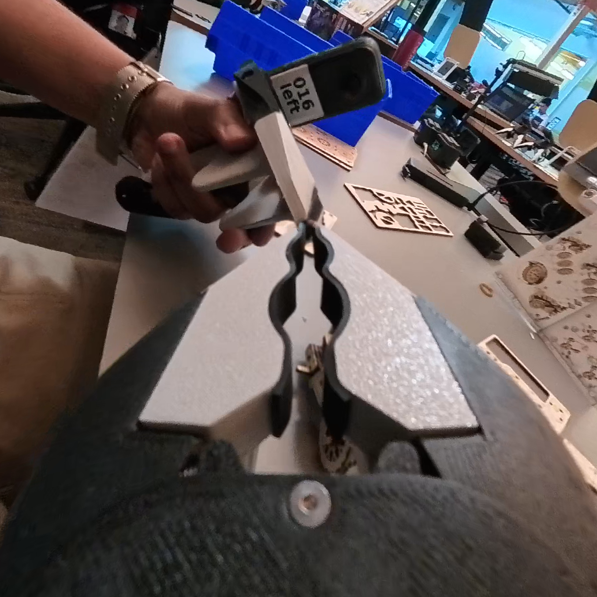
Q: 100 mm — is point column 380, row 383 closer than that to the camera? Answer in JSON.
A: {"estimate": true}
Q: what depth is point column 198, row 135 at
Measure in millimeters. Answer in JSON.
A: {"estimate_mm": 216}
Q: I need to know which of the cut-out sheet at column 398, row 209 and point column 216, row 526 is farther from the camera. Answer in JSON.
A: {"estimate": "cut-out sheet at column 398, row 209"}
